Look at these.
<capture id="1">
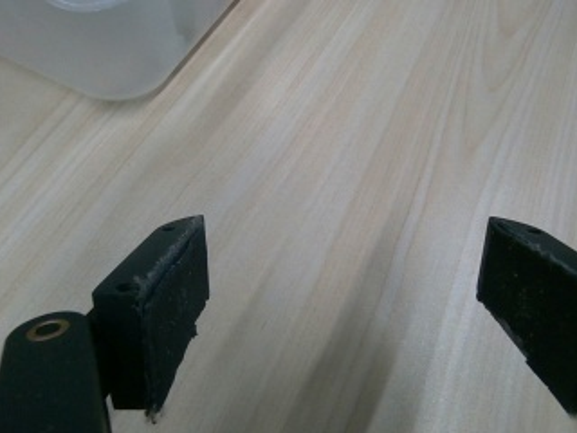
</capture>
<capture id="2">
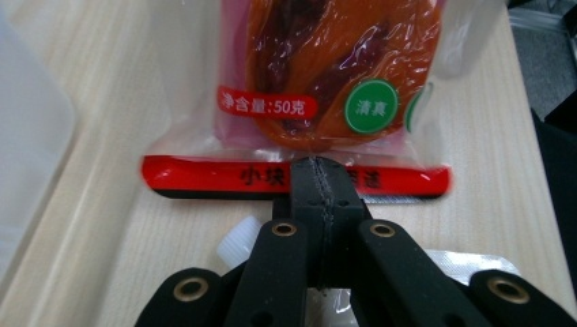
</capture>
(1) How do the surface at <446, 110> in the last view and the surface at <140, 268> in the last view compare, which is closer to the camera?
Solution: It's the surface at <140, 268> in the last view.
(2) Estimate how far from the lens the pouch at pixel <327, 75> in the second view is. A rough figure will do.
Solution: The depth is 98 mm.
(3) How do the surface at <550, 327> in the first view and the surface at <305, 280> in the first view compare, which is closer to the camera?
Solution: I'd say the surface at <550, 327> in the first view.
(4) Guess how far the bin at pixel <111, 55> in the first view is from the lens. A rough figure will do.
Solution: The camera is 131 mm from the bin at pixel <111, 55> in the first view.
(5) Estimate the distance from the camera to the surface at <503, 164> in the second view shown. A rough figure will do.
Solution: I'd say 127 mm.
